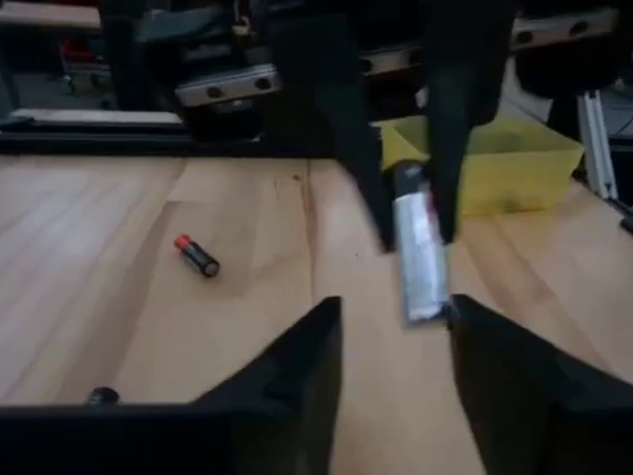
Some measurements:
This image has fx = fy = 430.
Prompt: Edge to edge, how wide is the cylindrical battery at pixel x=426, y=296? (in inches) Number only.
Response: 0.5

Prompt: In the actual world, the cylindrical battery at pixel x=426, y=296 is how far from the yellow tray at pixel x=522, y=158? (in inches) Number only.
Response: 13.6

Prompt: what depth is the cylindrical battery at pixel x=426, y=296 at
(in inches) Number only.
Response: 4.2

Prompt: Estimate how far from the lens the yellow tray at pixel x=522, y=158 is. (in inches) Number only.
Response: 16.1

